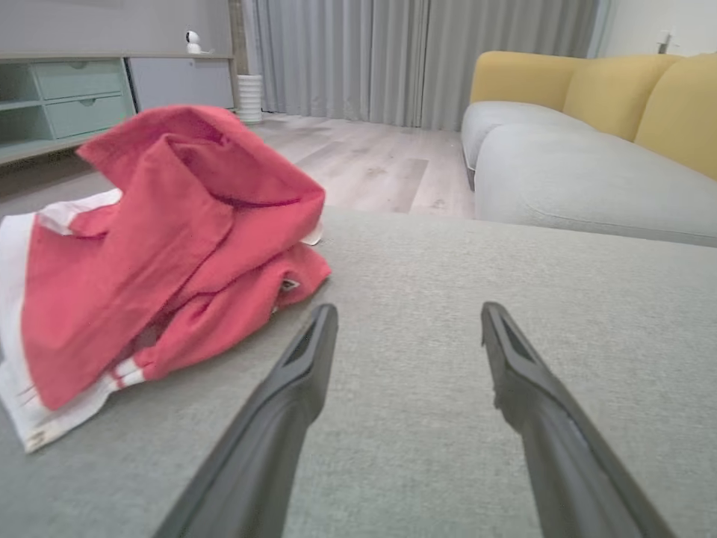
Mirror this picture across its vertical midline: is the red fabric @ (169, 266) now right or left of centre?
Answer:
Right
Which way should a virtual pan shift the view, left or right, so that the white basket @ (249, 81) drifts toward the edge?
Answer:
Right
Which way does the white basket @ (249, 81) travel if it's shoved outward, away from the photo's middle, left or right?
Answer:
Left
